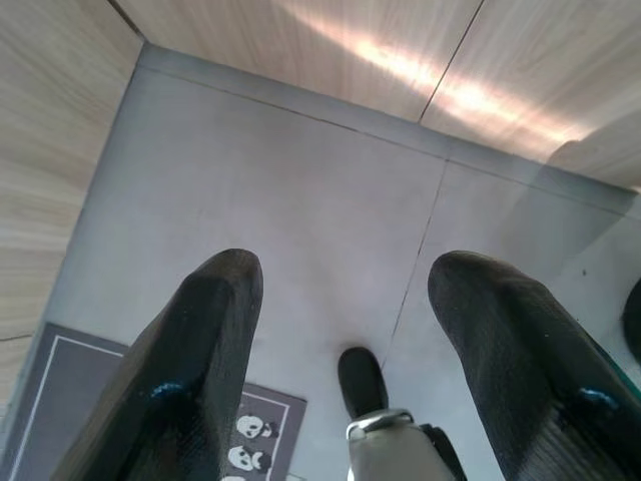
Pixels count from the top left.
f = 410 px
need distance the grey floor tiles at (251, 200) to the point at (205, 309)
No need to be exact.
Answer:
64 centimetres.
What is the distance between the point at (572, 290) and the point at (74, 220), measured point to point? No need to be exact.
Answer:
85 centimetres.
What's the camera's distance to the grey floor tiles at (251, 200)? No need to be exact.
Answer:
69 centimetres.
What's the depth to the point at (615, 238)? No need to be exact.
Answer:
67 centimetres.
